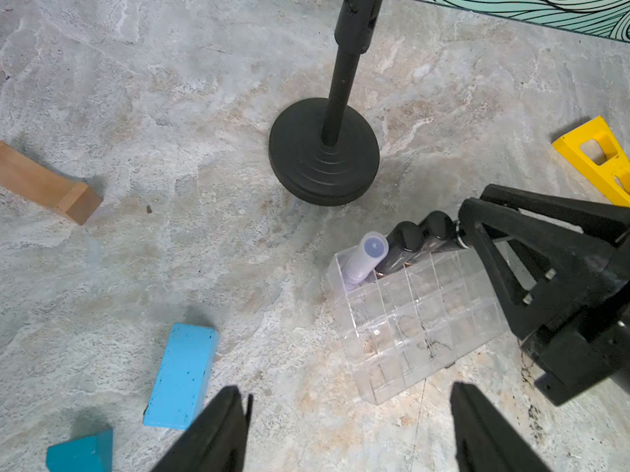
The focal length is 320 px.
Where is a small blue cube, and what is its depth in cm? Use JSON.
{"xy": [181, 383], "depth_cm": 20.6}
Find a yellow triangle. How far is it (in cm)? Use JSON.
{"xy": [613, 176], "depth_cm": 40.6}
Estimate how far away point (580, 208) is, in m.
0.191
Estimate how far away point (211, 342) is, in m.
0.219
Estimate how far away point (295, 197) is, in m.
0.304
